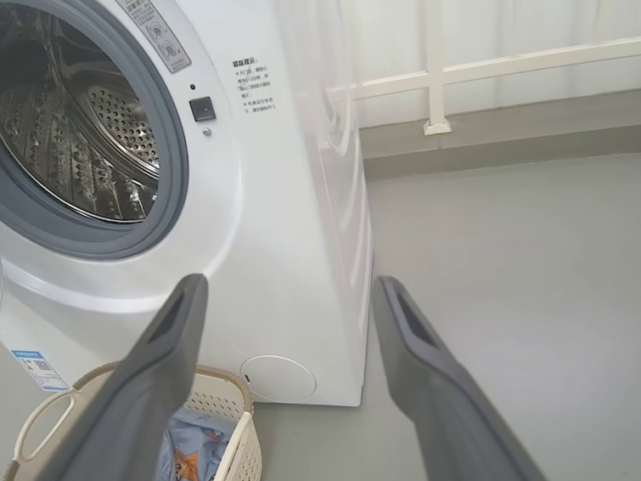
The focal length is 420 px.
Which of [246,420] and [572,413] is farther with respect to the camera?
[572,413]

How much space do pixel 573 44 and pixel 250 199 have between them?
1.15 m

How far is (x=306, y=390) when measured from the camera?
58.8 centimetres

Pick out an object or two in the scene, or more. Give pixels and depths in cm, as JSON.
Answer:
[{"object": "white railing", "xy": [583, 51], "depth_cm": 114.3}]

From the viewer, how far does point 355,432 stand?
0.59 metres

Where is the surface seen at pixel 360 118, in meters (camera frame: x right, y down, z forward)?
(0.122, -0.395, 1.387)

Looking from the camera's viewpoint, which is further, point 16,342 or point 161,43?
point 16,342

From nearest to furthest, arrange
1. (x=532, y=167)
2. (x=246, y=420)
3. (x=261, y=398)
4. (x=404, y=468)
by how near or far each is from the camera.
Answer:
(x=246, y=420) → (x=404, y=468) → (x=261, y=398) → (x=532, y=167)

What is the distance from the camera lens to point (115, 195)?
762 mm

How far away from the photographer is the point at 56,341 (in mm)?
616

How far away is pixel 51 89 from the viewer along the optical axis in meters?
0.75

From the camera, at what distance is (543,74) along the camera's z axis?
4.217ft

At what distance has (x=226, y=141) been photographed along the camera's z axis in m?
0.41

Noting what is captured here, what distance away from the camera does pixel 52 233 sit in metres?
0.53

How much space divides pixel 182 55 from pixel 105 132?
53.9 cm

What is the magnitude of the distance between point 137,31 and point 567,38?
3.896 ft

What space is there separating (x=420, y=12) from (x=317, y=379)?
1.03 m

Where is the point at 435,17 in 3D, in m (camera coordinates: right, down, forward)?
(0.293, -0.576, 1.124)
